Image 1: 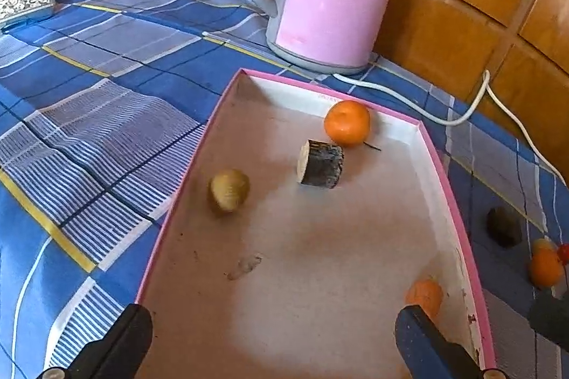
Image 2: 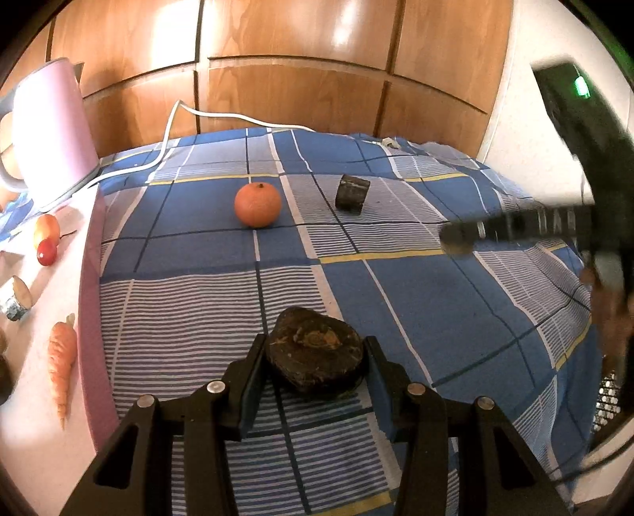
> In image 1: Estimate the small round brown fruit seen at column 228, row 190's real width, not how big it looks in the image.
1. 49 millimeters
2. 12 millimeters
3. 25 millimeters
3. 25 millimeters
